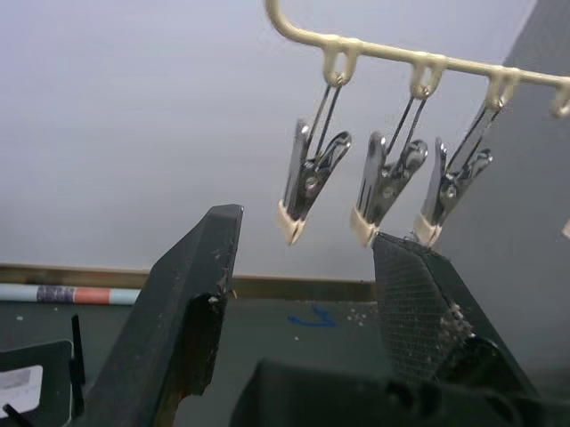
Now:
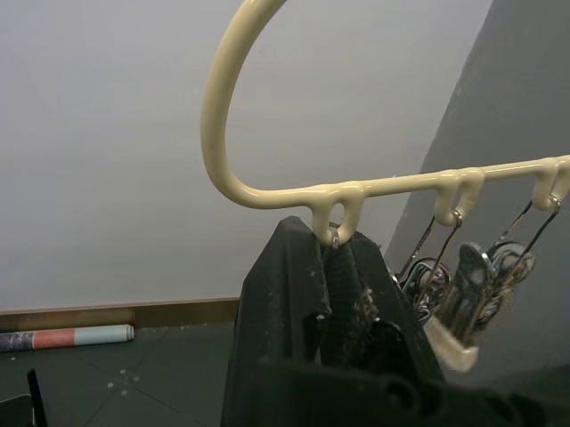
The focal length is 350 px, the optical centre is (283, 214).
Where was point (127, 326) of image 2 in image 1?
hidden
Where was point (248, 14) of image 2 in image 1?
out of view
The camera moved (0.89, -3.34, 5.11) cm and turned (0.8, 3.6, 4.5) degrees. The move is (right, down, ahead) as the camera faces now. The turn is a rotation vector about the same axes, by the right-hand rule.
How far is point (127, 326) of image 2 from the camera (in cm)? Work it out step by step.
In image 1: hidden, so can't triangulate
Estimated depth ≈ 93.9 cm
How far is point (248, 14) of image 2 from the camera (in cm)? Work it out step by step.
In image 1: out of view, so can't triangulate
Estimated depth ≈ 6.1 cm
